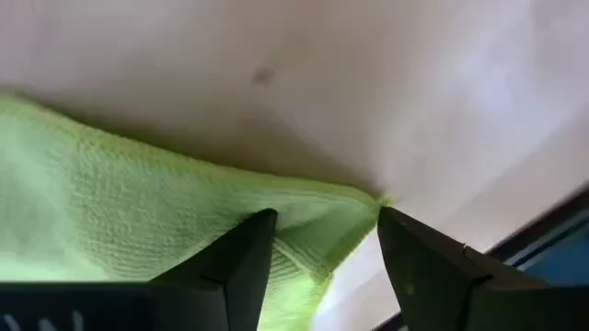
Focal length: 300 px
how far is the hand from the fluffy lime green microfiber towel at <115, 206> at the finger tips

That's about 7.0 centimetres.

